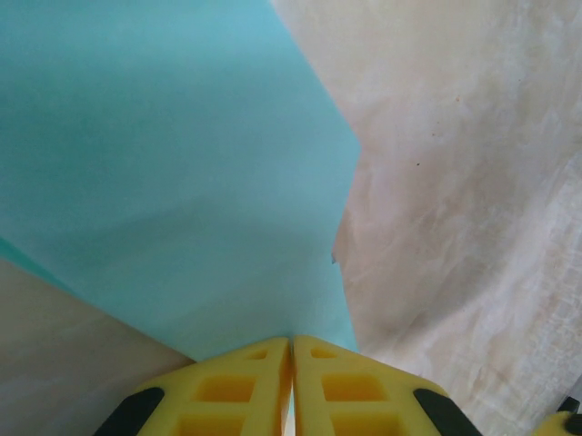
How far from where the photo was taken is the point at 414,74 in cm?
9.7

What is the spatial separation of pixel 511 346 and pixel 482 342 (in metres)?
0.051

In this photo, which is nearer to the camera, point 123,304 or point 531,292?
point 123,304

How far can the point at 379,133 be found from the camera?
9.4 centimetres

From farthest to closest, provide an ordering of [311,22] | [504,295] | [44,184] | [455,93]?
[504,295] > [455,93] > [311,22] > [44,184]

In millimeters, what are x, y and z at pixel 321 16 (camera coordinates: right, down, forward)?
(8, -43, 74)

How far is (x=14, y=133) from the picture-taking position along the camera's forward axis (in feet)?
0.160

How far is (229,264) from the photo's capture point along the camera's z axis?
7.5 cm

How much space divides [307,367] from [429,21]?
0.305ft

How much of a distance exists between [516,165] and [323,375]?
13.5cm

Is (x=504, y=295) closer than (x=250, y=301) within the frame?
No

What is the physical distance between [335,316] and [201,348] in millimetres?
41

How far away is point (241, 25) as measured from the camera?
6.4 centimetres

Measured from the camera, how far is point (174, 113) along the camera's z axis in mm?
61

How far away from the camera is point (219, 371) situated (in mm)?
71

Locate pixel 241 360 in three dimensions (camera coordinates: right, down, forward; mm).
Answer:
(-9, 29, 75)

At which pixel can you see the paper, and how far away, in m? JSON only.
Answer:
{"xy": [182, 163], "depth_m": 0.064}

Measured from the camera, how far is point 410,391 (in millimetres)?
63
